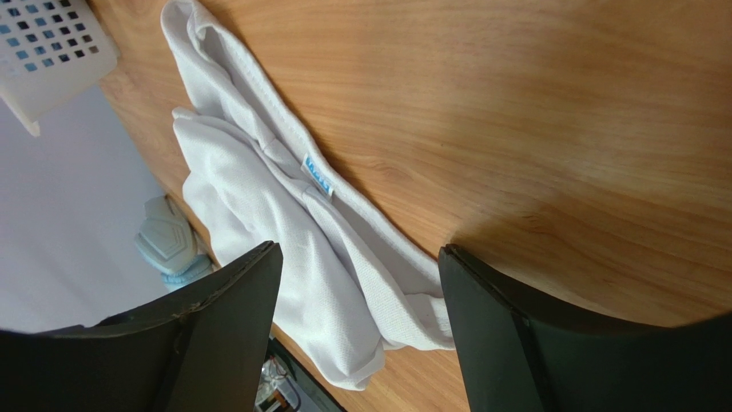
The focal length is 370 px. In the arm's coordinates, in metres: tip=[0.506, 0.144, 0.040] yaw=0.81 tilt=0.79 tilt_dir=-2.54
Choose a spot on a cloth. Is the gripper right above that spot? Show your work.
Cloth: pixel (359, 299)
Where the gripper would land: (400, 215)
Gap right in the picture ≈ -0.011 m
Gap up in the picture ≈ -0.057 m
Picture right, in the arm's axes = (cos(yaw), sin(yaw)) = (cos(0.81), sin(0.81)) = (0.689, 0.724)
Picture up, in the arm's axes = (-sin(yaw), cos(yaw)) = (-0.724, 0.689)
Move = gap right * picture right + gap up * picture up = -0.011 * (0.689, 0.724) + (-0.057) * (-0.724, 0.689) = (0.034, -0.047) m
New position = tip + move = (0.506, 0.144) + (0.034, -0.047) = (0.540, 0.097) m
Length of the move = sqrt(0.034^2 + (-0.047)^2) = 0.058 m
Lined up (within 0.02 m)? 0.058 >= 0.02, so no
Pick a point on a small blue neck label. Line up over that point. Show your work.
Small blue neck label: pixel (309, 167)
Where the gripper would land: (400, 215)
Gap right in the picture ≈ -0.054 m
Gap up in the picture ≈ 0.003 m
Picture right, in the arm's axes = (cos(yaw), sin(yaw)) = (cos(0.81), sin(0.81)) = (0.689, 0.724)
Picture up, in the arm's axes = (-sin(yaw), cos(yaw)) = (-0.724, 0.689)
Move = gap right * picture right + gap up * picture up = -0.054 * (0.689, 0.724) + 0.003 * (-0.724, 0.689) = (-0.039, -0.037) m
New position = tip + move = (0.506, 0.144) + (-0.039, -0.037) = (0.467, 0.107) m
Length of the move = sqrt((-0.039)^2 + (-0.037)^2) = 0.054 m
Lined up before the move (within 0.02 m)? 0.054 >= 0.02, so no
